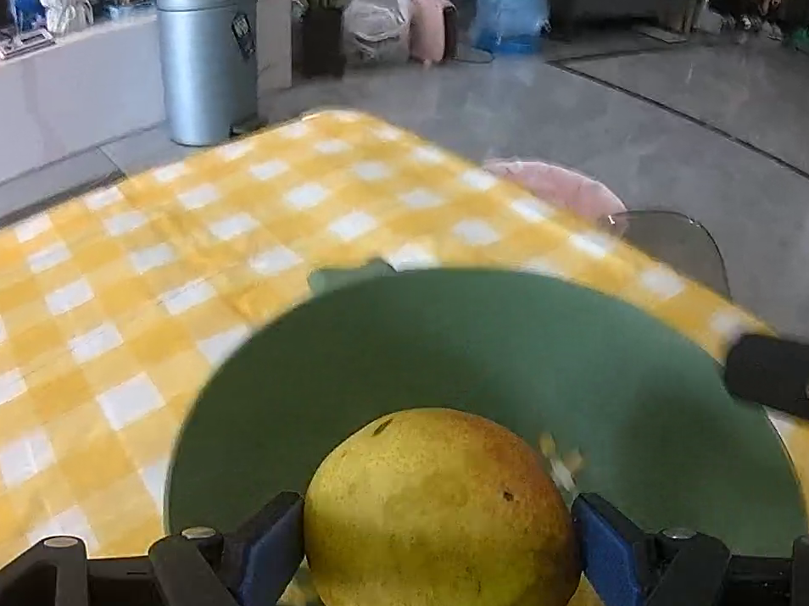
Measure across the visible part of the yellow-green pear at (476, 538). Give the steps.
Physical size ≈ 5.7 cm
Endpoints: (304, 538), (577, 538)
Size in pixels = 577 - 304 = 273 px
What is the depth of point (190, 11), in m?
1.191
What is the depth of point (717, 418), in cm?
21.7
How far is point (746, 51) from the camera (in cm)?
305.1
